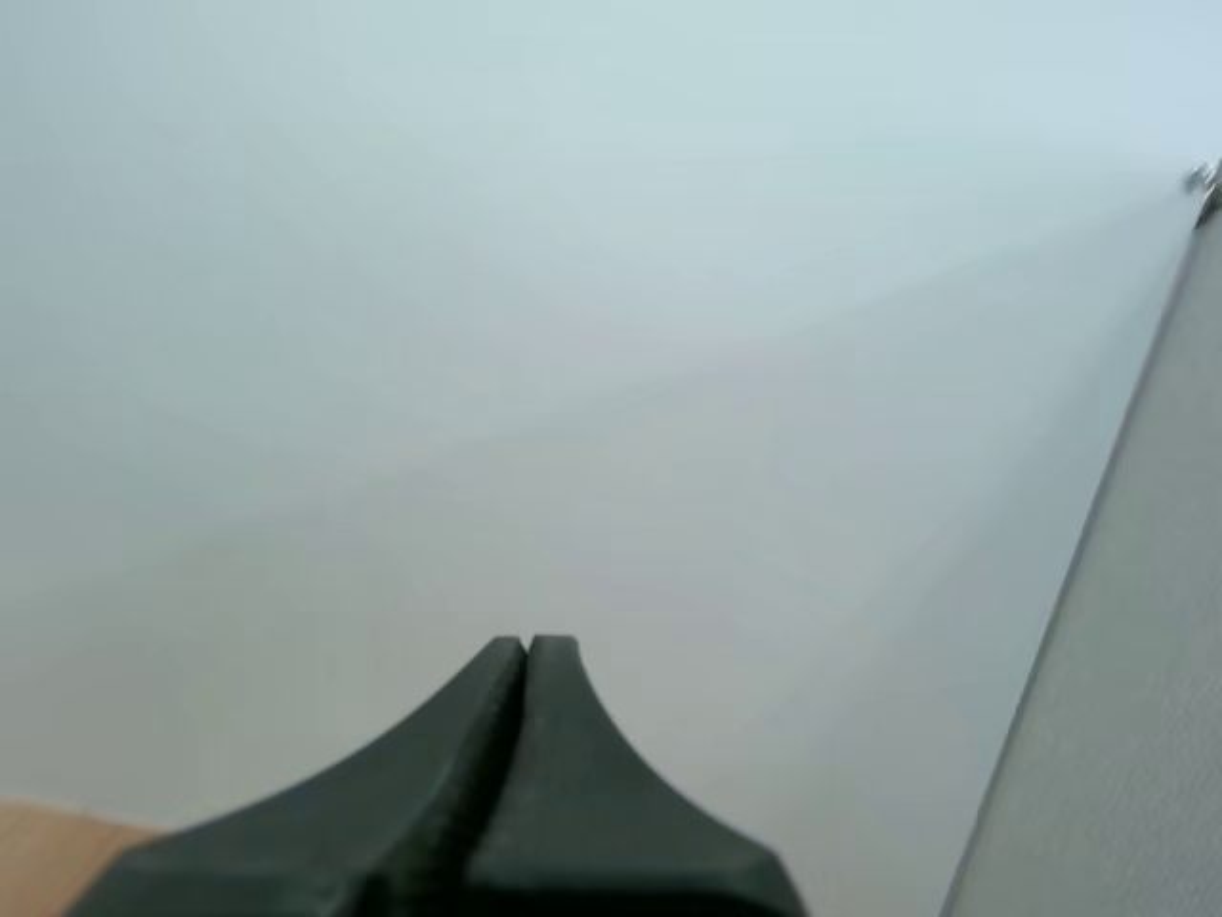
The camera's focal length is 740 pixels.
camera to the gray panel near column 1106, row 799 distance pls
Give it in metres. 0.489
